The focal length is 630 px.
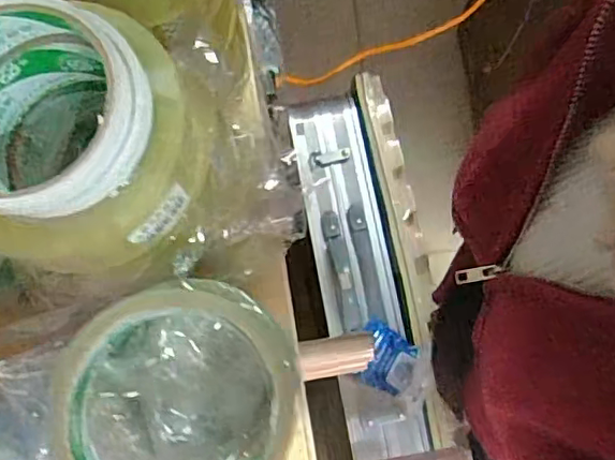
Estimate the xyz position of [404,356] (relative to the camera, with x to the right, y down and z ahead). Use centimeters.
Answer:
(12.4, 16.2, 80.1)

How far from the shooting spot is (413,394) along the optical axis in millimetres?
789

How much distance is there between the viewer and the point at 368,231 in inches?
34.20

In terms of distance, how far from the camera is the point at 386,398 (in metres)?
0.803

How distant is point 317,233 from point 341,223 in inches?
1.55

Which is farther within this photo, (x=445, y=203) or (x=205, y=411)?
(x=445, y=203)

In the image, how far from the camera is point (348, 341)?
2.045 feet

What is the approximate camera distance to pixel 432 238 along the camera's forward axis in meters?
0.872

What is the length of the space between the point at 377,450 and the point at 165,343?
589 mm

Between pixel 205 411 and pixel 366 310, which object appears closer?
pixel 205 411

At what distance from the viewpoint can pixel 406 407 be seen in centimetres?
80.0

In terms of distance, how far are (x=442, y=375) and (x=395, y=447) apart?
0.318m

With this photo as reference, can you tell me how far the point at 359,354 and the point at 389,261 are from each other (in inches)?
10.07

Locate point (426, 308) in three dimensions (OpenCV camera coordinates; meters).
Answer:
(0.158, 0.104, 0.829)

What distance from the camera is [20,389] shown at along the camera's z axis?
0.264 metres

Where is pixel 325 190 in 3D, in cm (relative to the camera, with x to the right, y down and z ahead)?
(2.5, -5.5, 87.3)

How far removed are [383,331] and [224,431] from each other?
1.871 ft

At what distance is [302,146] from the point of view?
0.884 metres

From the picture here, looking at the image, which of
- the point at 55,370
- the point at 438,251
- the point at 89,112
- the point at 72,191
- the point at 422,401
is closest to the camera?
the point at 72,191

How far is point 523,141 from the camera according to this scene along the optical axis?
0.377 meters

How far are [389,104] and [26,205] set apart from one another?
2.453ft

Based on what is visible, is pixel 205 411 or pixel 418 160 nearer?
pixel 205 411

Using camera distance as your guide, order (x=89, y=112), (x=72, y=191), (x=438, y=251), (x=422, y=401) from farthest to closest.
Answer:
(x=438, y=251) > (x=422, y=401) > (x=89, y=112) > (x=72, y=191)
